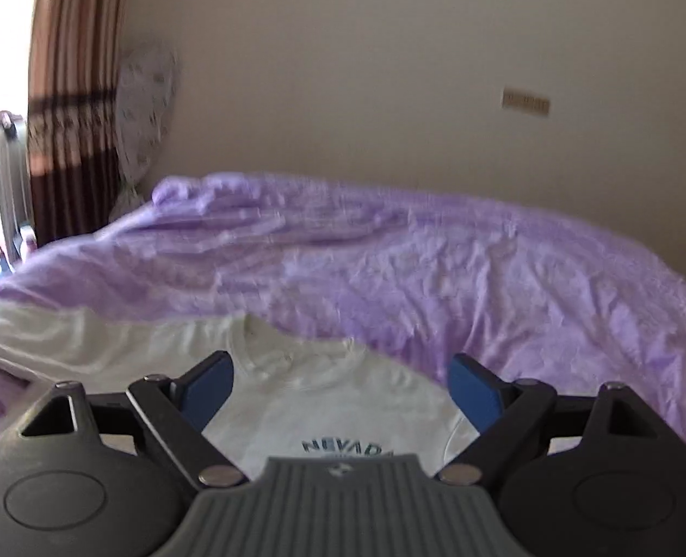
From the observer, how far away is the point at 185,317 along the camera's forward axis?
23.18 inches

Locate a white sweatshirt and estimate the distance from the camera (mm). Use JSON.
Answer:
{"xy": [326, 418], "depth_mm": 458}

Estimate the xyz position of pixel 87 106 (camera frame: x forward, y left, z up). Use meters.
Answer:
(1.500, 1.194, 0.785)

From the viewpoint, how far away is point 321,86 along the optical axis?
182.8cm

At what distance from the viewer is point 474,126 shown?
1.812 m

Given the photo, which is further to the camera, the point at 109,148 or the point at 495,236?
the point at 109,148

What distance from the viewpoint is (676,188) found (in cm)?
167.9

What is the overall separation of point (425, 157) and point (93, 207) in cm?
164.8

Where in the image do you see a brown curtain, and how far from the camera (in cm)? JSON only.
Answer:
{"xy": [70, 86], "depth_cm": 131.3}

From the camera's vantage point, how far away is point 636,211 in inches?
70.38

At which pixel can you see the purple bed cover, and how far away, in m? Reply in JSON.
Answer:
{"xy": [402, 266], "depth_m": 0.827}

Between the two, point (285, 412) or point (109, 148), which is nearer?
point (285, 412)

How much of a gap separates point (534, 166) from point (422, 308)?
5.080 feet

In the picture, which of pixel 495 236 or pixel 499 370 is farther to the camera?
pixel 495 236

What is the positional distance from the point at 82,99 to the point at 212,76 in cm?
69.2

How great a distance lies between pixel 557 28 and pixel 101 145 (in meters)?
2.357

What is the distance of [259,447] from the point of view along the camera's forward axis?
0.402 meters

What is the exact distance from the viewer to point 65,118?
134.1 centimetres

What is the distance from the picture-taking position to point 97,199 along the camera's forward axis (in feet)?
5.644

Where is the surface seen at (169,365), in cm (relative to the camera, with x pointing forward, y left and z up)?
(49.7, 22.9, -11.6)
